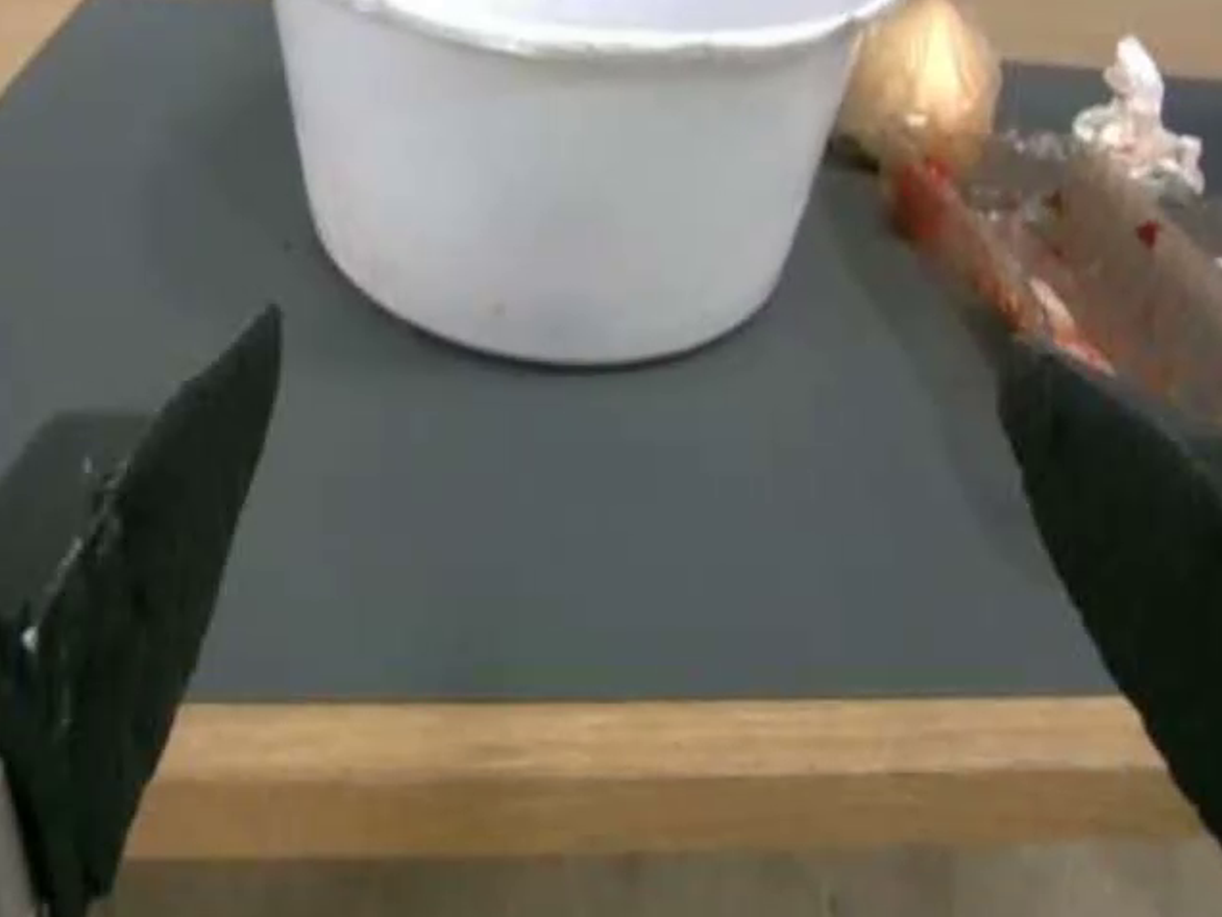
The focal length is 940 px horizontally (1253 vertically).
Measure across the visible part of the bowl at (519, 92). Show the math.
True span ≈ 18.1 cm
Edge pixels: (282, 54), (824, 142)
Span in pixels = √((824 - 282)² + (142 - 54)²) = 549 px
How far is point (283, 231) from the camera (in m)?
0.360
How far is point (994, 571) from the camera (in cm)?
26.9
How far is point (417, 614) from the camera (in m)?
0.239
